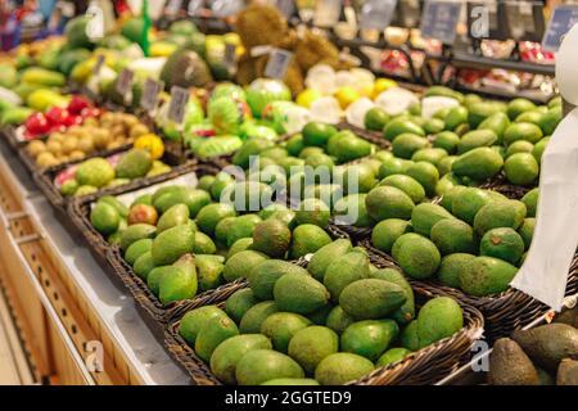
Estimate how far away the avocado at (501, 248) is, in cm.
149.3
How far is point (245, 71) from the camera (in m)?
3.744
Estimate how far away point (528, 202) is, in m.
1.698
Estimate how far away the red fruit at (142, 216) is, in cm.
216.2
